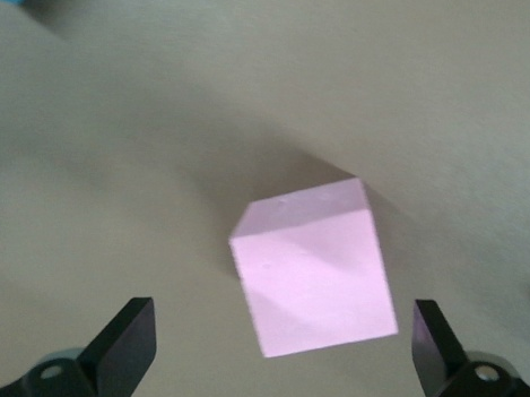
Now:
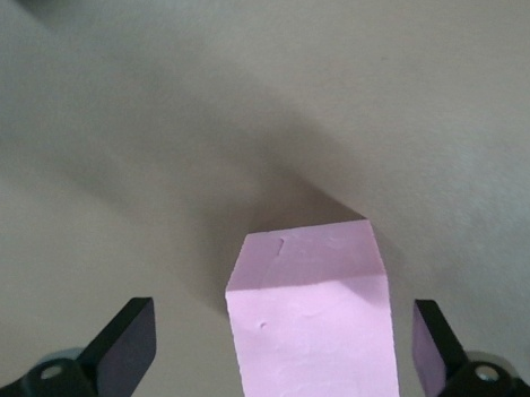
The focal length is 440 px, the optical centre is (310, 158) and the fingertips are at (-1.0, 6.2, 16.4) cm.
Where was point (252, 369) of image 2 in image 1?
[261, 307]
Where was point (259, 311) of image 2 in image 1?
[261, 254]
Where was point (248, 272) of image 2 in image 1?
[250, 225]
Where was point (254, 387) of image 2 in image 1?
[266, 324]
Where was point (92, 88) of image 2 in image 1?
[103, 86]
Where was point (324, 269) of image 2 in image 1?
[317, 214]
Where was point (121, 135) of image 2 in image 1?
[132, 124]
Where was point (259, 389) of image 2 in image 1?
[270, 326]
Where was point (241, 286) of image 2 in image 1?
[244, 234]
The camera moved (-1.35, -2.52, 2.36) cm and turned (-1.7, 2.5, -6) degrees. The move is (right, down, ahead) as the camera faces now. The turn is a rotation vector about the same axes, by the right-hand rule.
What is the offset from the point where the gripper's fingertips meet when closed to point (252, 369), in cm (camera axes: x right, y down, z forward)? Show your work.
Same point in image 1: (261, 307)
Lens distortion: small
With the camera's turn undone = (261, 307) rotated by (1.7, -2.5, 6) degrees = (227, 287)
Shift in y = 287 - 369 = -82 px
Pixels from centre = 287 - 158 = 129 px
Depth = (focal length × move down - pixels from centre × move ahead) / shift = (440 × (-2.52) - 129 × 2.36) / (-82) = (-1108.8 - 304.44) / (-82) = -1413.24 / (-82) = 17.2 cm
Right of the camera = (x - centre x) × depth / focal length = (252 - 310) × 17.2 / 440 = -2.3 cm
Down from the camera = (y - centre y) × depth / focal length = (369 - 158) × 17.2 / 440 = 8.2 cm
From the fingertips = (right, down, depth) - fingertips = (-2.3, 8.2, 17.2) - (-1.0, 6.2, 16.4) = (-1.3, 2.0, 0.8) cm
Between the fingers? no
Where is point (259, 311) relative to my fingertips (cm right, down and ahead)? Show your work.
Same point in image 1: (261, 254)
Lens distortion: small
With the camera's turn undone = (261, 254) rotated by (1.7, -2.5, 6) degrees = (233, 234)
Shift in y = 234 - 311 = -77 px
Pixels from centre = 234 - 158 = 76 px
Depth = (focal length × move down - pixels from centre × move ahead) / shift = (440 × (-2.52) - 76 × 2.36) / (-77) = (-1108.8 - 179.36) / (-77) = -1288.16 / (-77) = 16.7 cm
Right of the camera = (x - centre x) × depth / focal length = (259 - 310) × 16.7 / 440 = -1.9 cm
Down from the camera = (y - centre y) × depth / focal length = (311 - 158) × 16.7 / 440 = 5.8 cm
From the fingertips = (right, down, depth) - fingertips = (-1.9, 5.8, 16.7) - (-1.0, 6.2, 16.4) = (-0.9, -0.4, 0.3) cm
Between the fingers? yes
